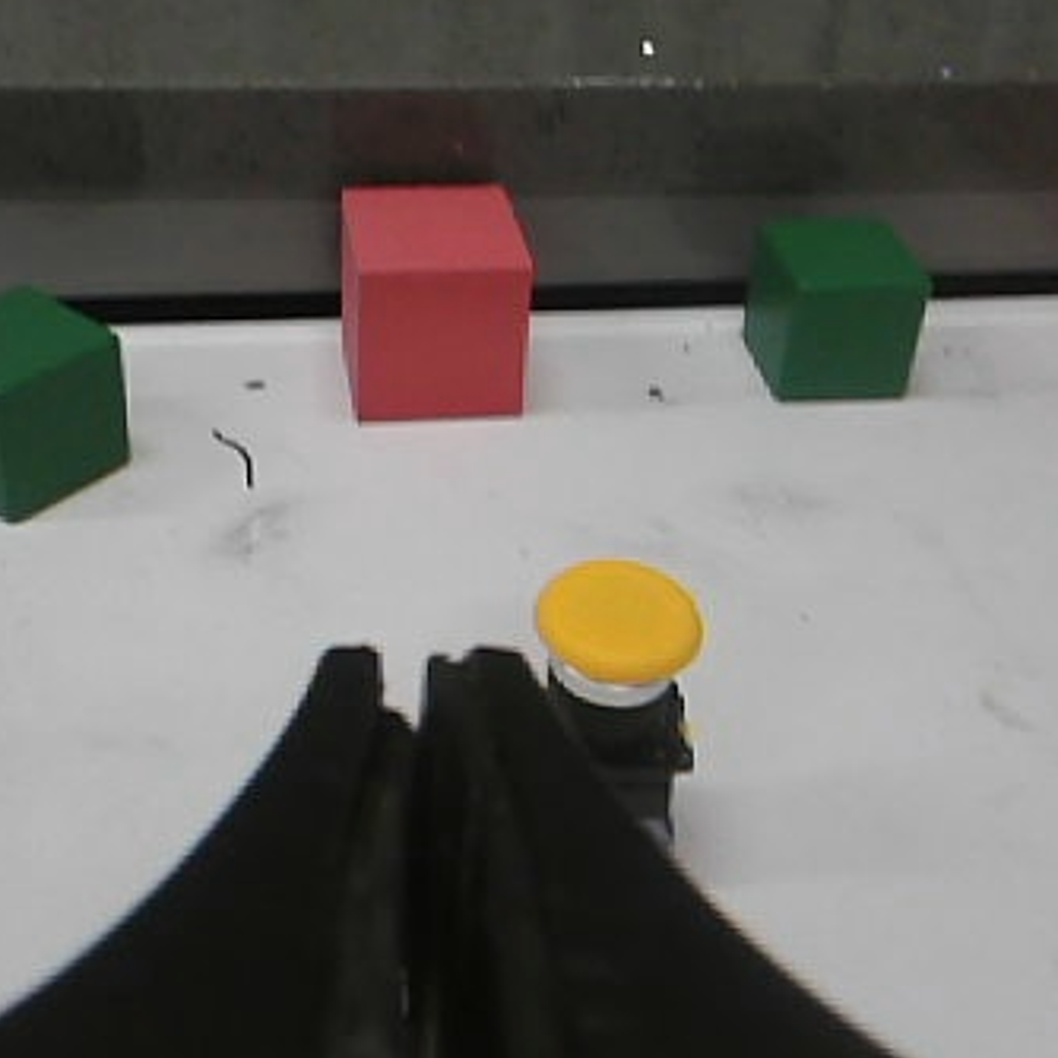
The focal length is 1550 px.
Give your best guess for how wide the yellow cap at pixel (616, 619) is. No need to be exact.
4cm
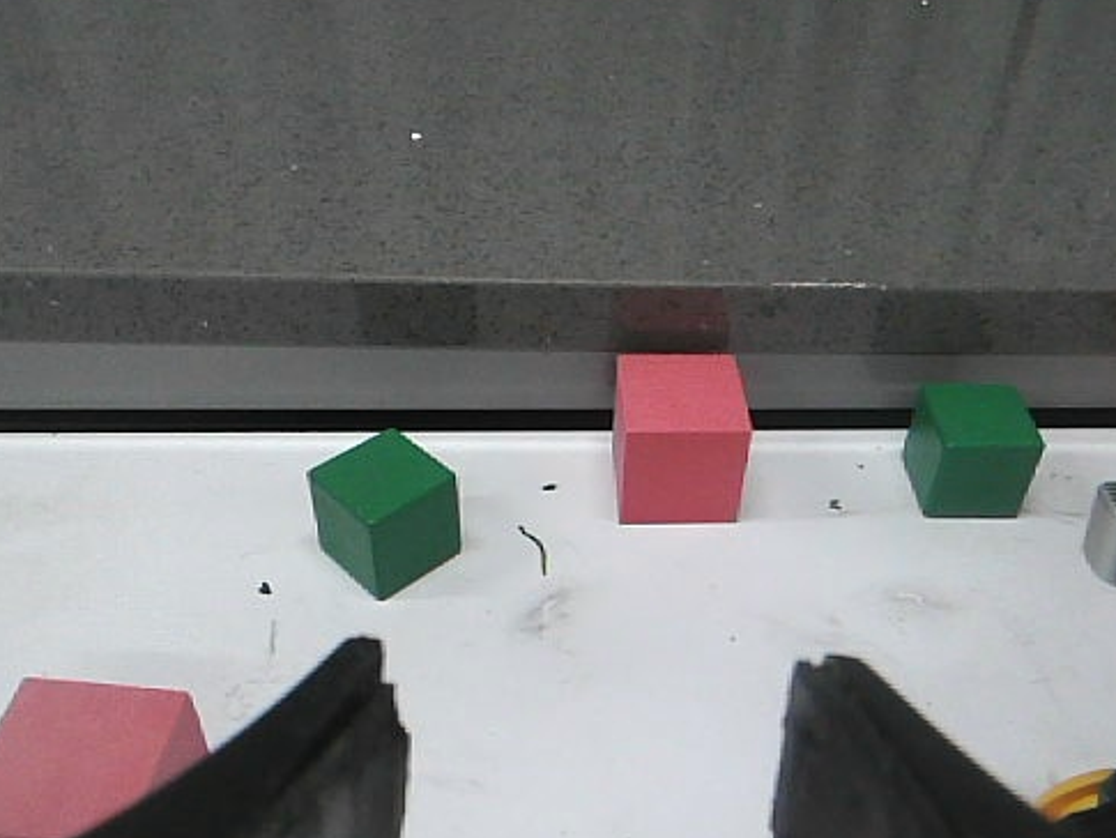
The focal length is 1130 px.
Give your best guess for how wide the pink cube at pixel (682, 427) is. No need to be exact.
6cm
